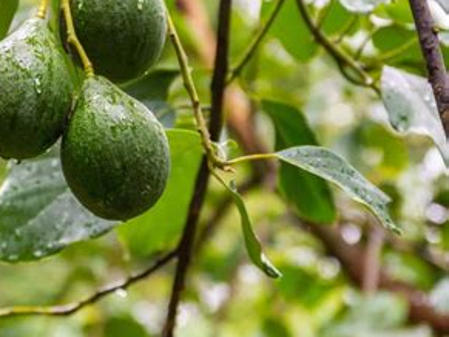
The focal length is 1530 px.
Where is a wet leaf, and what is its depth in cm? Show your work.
Location: (341, 178)
Edge pixels: (290, 147), (400, 231)
Apparent size = √((400 - 290)² + (231 - 147)²) = 138 px
Physical size ≈ 9.3 cm
Depth = focal length · physical size / apparent size = 1530 · 9.3 / 138 = 103.1 cm
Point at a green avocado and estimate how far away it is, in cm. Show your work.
Location: (114, 152)
Edge pixels: (94, 76), (130, 217)
Apparent size = √((130 - 94)² + (217 - 76)²) = 146 px
Physical size ≈ 9.1 cm
Depth = focal length · physical size / apparent size = 1530 · 9.1 / 146 = 95.4 cm
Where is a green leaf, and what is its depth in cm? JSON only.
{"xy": [37, 214], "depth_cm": 124.9}
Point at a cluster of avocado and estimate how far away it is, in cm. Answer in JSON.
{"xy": [87, 112], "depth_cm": 96.2}
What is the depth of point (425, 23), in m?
0.922
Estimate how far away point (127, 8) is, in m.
0.984
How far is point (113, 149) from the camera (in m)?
0.952
